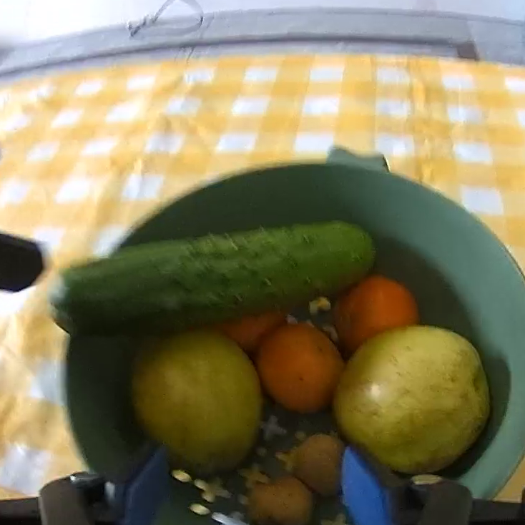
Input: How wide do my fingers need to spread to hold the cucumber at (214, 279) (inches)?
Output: 1.4 in
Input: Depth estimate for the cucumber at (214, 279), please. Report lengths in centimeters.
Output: 21.8 cm
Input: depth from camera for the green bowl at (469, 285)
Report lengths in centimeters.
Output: 24.0 cm
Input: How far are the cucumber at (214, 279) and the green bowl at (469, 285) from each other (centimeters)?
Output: 12.0 cm
